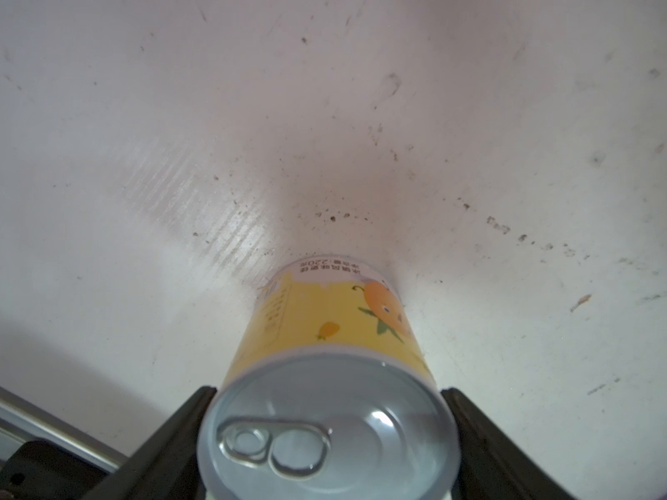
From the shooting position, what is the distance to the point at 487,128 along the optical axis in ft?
0.365

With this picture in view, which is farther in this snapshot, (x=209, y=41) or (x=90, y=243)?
(x=90, y=243)

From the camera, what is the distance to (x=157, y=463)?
6.4 cm

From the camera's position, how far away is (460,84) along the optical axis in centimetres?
10.6

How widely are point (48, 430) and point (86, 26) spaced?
0.194 meters

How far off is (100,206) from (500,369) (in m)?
0.205

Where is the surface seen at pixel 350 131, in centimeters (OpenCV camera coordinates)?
(0.7, -4.4, 11.0)

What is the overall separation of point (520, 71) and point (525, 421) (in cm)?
16.9

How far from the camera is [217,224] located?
4.72 inches

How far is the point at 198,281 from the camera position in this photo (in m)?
0.128

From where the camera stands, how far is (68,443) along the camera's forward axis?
0.520ft

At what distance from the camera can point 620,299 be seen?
139 mm

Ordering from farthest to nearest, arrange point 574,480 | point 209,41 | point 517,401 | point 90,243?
point 574,480 > point 517,401 > point 90,243 > point 209,41

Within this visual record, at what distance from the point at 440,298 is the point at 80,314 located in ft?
0.570

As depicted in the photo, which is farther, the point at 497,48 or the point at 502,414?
the point at 502,414

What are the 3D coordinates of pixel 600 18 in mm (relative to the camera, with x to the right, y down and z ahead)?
(95, -77, 100)

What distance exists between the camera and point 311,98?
10.5 cm
